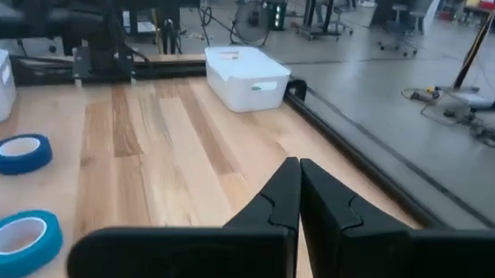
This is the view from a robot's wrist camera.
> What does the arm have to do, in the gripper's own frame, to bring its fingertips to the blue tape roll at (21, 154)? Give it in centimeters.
34.0 cm left / 11.7 cm down / 23.7 cm forward
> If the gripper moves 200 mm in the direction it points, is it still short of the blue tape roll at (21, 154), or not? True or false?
True
